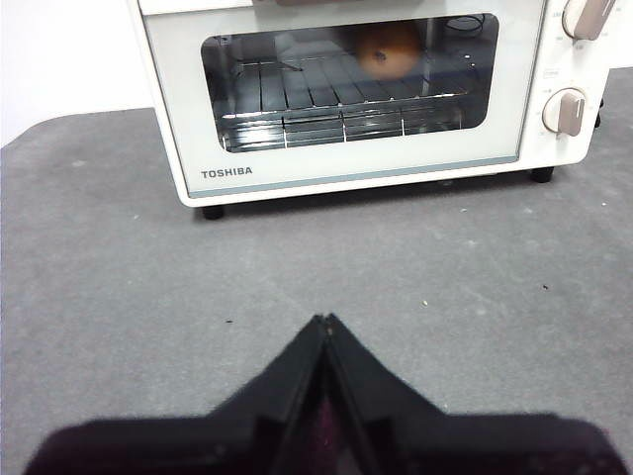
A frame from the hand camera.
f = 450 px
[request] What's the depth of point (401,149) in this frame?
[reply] About 0.389 m
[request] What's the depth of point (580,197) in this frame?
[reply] About 0.411 m
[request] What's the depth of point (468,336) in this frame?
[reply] About 0.281 m
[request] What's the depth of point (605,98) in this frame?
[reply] About 0.625 m
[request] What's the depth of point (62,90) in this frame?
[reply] About 0.707 m
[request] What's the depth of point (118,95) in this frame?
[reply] About 0.720 m
